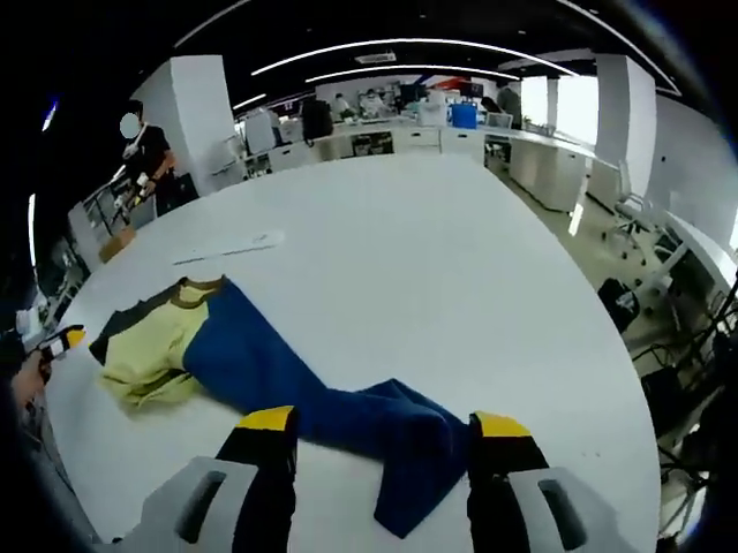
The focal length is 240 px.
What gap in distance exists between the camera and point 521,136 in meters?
1.673

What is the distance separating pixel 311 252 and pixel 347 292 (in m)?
0.108

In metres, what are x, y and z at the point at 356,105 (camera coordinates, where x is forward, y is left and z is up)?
(4.031, 0.484, 4.174)

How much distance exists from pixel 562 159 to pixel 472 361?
265.5cm

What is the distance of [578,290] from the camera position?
0.229m

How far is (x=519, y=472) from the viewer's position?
51 millimetres

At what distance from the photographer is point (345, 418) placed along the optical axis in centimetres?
15.1

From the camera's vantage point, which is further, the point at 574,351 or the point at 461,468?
the point at 574,351

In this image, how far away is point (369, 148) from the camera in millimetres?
3977

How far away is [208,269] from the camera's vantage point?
0.357 metres

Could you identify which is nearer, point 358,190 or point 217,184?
point 358,190

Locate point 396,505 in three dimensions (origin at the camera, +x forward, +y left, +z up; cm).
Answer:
(10.5, -1.0, -12.1)

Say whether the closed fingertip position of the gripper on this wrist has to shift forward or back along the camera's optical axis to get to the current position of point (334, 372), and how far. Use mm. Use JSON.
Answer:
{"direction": "forward", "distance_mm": 71}

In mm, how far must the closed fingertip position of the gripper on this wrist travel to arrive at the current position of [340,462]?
69

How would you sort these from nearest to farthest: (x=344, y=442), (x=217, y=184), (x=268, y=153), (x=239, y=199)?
(x=344, y=442) < (x=239, y=199) < (x=268, y=153) < (x=217, y=184)

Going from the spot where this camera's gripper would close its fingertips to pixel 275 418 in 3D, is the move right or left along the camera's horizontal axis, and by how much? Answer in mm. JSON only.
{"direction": "left", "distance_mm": 56}

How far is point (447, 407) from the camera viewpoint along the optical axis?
0.163 metres

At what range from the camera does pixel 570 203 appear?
191.3 cm

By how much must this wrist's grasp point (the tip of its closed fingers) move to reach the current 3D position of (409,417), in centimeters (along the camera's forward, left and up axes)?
(1.1, -0.8, -1.9)

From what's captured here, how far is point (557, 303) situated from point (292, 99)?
221.43 inches

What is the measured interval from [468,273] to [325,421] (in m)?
0.216

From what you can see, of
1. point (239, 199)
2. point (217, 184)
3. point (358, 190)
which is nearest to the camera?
point (358, 190)

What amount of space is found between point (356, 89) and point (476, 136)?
156.06 inches

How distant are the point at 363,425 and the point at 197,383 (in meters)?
0.183

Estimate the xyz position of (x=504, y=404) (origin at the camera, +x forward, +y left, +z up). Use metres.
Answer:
(0.156, -0.095, -0.081)

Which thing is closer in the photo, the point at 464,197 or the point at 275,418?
the point at 275,418

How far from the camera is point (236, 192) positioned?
2.349 ft
